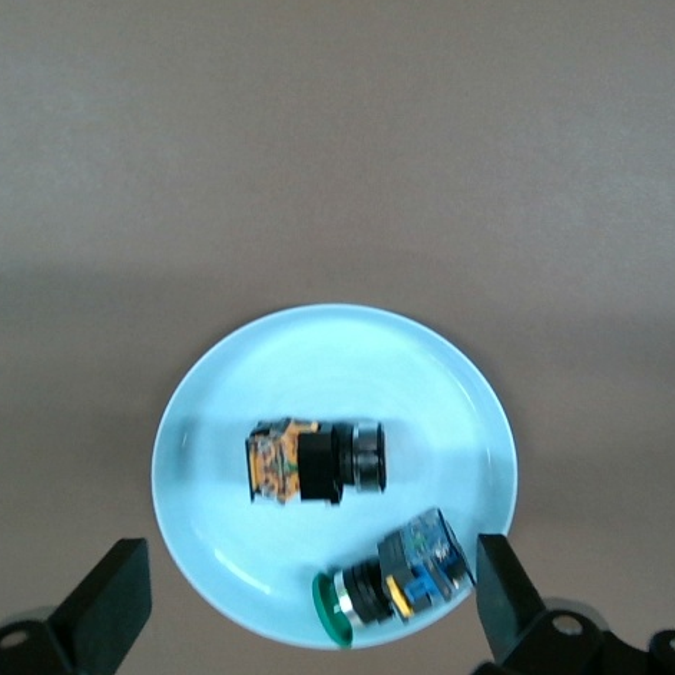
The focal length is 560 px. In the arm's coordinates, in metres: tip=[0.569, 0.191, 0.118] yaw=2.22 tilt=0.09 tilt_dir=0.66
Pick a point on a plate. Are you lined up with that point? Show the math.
Plate: at (351, 363)
Going straight down, the gripper lands at: (330, 422)
Offset right in the picture ≈ 0.011 m
Offset up in the picture ≈ 0.027 m
Picture right, in the arm's axes = (cos(yaw), sin(yaw)) = (cos(2.22), sin(2.22)) = (-0.605, 0.797)
Picture up, in the arm's axes = (-sin(yaw), cos(yaw)) = (-0.797, -0.605)
Move = offset right × picture right + offset up × picture up = 0.011 × (-0.605, 0.797) + 0.027 × (-0.797, -0.605) = (-0.028, -0.008) m
Target = tip + move = (0.569, 0.191) + (-0.028, -0.008) = (0.541, 0.183) m
Length of the move = √((-0.028)² + (-0.008)²) = 0.029 m
Lined up (within 0.02 m)? 0.029 ≥ 0.02, so no
